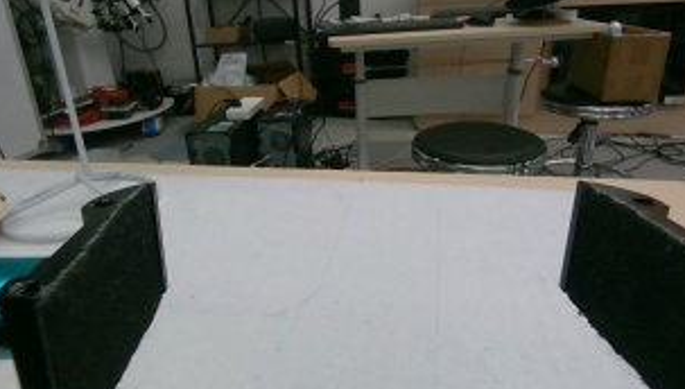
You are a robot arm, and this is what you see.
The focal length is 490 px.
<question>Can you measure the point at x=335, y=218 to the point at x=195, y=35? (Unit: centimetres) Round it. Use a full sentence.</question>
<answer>The segment joining the point at x=335, y=218 and the point at x=195, y=35 has a length of 326 cm.</answer>
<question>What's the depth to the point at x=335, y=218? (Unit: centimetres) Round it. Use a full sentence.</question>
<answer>The distance from the camera to the point at x=335, y=218 is 39 cm.</answer>
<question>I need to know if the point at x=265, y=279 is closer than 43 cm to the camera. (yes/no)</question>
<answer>Yes.</answer>
